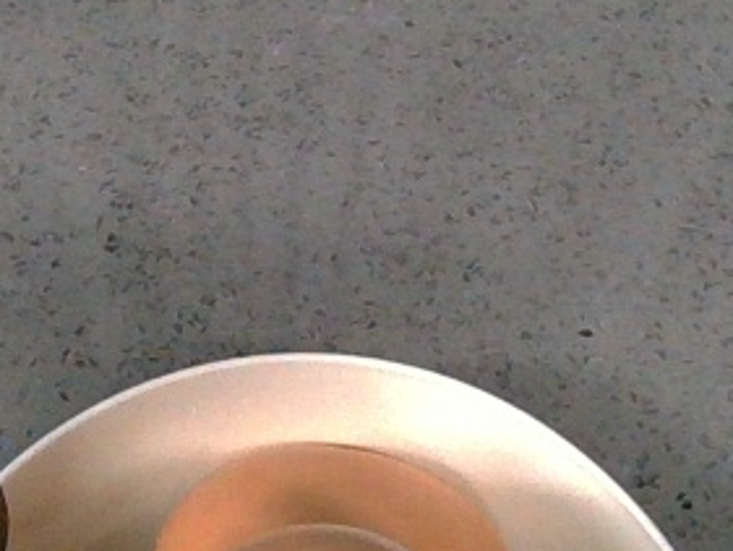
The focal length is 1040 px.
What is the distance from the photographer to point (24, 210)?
9.25 inches

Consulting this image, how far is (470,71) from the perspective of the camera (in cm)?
27.8

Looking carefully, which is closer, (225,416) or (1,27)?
(225,416)

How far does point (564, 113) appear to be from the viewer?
0.272 metres

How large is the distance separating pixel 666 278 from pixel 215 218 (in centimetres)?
10.5

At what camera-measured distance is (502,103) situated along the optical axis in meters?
0.272

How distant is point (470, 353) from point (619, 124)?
8.5 centimetres

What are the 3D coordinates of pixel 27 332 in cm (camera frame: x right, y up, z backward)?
(-7.1, -1.2, -21.6)

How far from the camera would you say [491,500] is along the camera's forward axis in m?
0.164

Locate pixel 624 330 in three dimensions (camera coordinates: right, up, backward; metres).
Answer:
(0.057, -0.012, -0.232)

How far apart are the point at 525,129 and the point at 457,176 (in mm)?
26

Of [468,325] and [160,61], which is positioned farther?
[160,61]

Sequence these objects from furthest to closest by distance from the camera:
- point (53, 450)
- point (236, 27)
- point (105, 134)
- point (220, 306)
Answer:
point (236, 27) → point (105, 134) → point (220, 306) → point (53, 450)

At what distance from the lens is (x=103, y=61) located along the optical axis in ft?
0.874

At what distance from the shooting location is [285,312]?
0.738 ft

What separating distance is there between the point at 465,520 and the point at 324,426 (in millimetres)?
26

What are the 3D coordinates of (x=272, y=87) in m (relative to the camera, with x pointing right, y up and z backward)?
(-0.024, 0.048, -0.267)

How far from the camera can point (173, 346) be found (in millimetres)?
217

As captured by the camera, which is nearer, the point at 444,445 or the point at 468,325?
the point at 444,445

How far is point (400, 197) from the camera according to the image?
0.816ft

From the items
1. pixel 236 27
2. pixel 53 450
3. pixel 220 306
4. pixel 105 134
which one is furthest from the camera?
pixel 236 27

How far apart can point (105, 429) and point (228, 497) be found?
2.1cm
